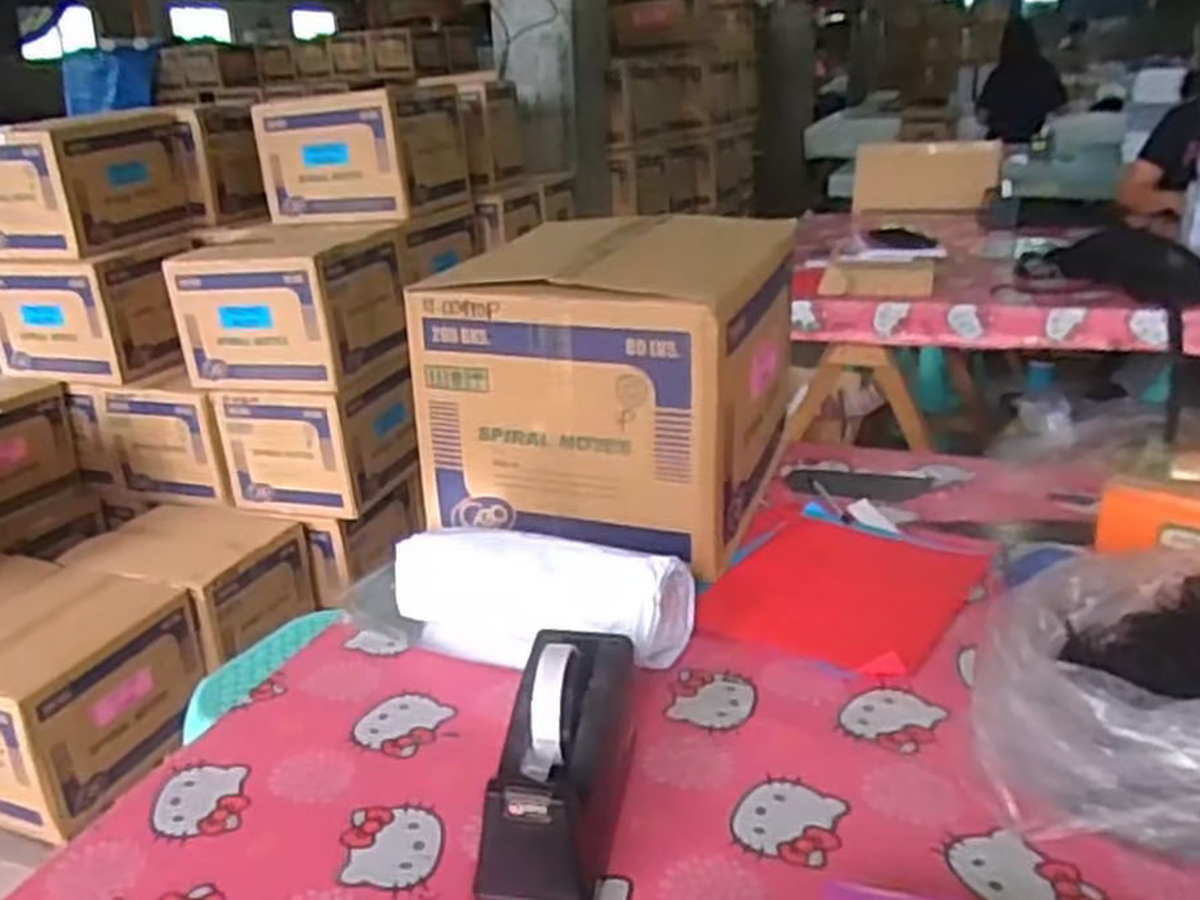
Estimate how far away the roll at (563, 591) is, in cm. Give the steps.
Edges: (393, 589), (694, 616)
True span ≈ 27.4 cm
Span in the image = √((694 − 393)² + (616 − 589)²) = 302 px
Focal length ≈ 1020 px
Distance from the camera = focal length × true span / span in the image = 1020 × 27.4 / 302 = 92.5 cm
